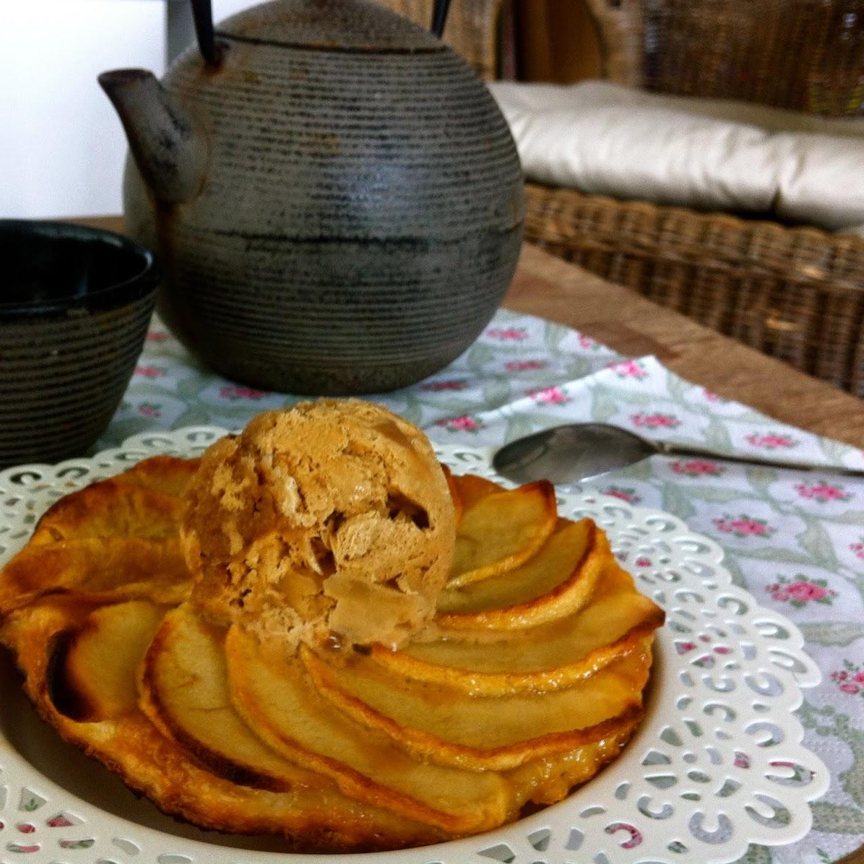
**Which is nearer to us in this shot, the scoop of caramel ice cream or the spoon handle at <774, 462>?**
the scoop of caramel ice cream

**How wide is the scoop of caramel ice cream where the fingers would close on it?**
about 5.6 cm

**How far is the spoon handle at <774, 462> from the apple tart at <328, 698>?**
about 18.3 cm

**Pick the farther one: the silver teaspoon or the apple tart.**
the silver teaspoon

